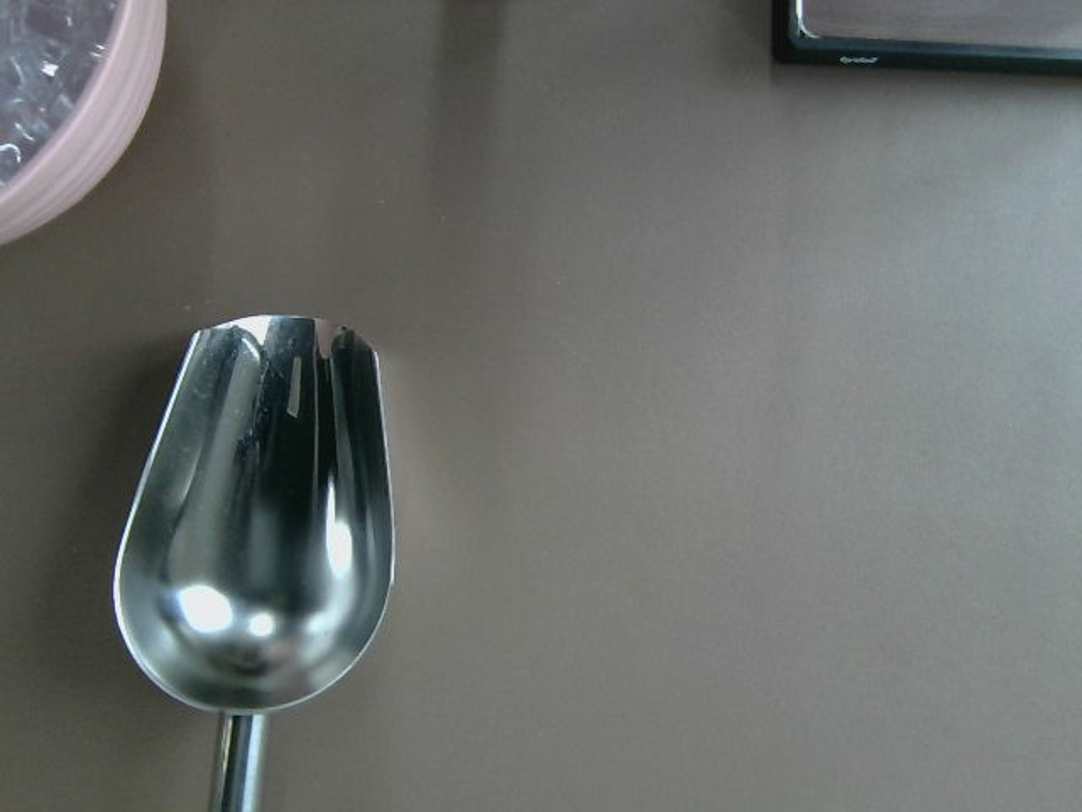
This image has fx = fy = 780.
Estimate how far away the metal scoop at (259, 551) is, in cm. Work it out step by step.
Physical size ≈ 14.7 cm
Edges: (212, 708), (329, 323)
Apparent size = √((329 - 212)² + (708 - 323)²) = 402 px
Distance from the camera = focal length · physical size / apparent size = 780 · 14.7 / 402 = 28.5 cm
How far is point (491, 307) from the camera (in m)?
0.33
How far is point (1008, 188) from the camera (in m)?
0.34
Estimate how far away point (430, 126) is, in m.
0.32
